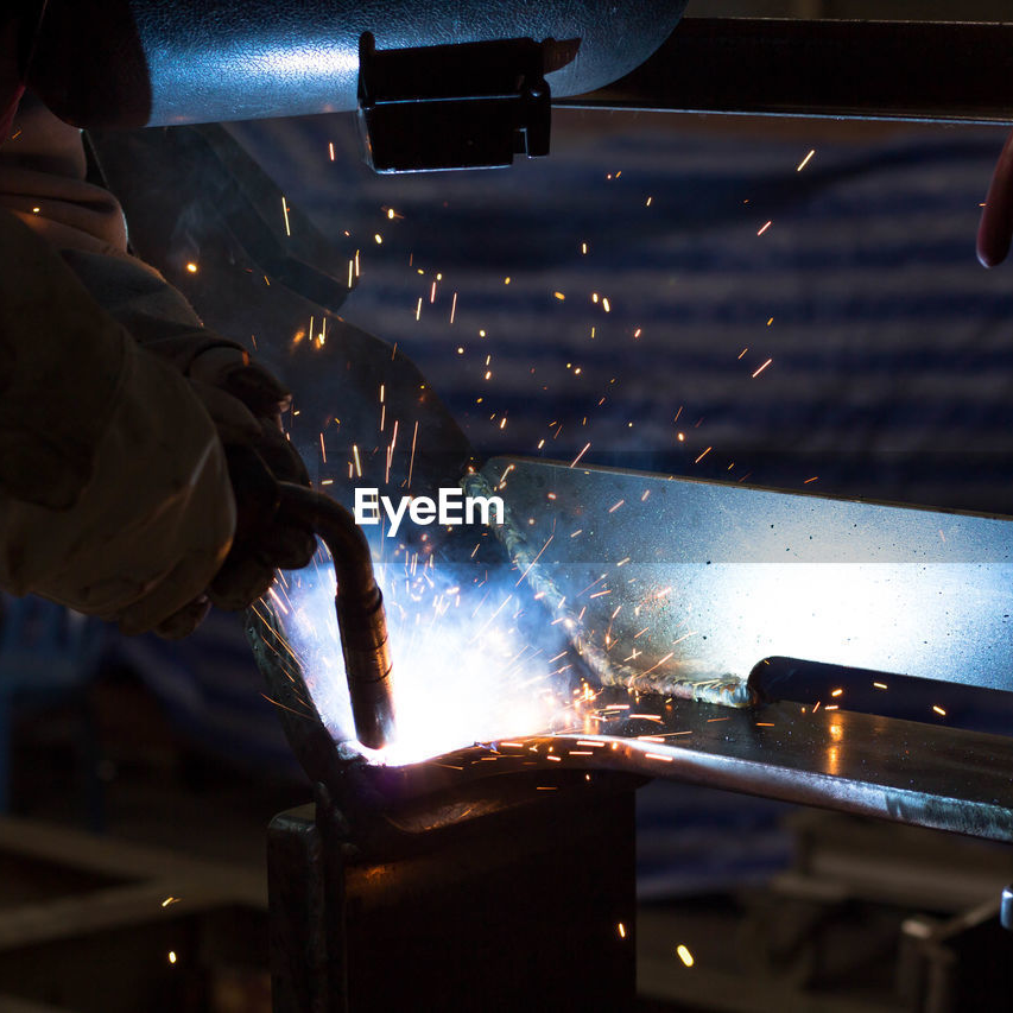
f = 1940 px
The welding torch nozzle lies at roughly 43 inches from the camera.
The width across the welding torch nozzle works out to 1 inch.
Taking depth into account, the black clamp fixture at (457, 102) and the welding torch nozzle at (350, 607) are 11 inches apart.
The black clamp fixture has a depth from the camera of 42 inches.
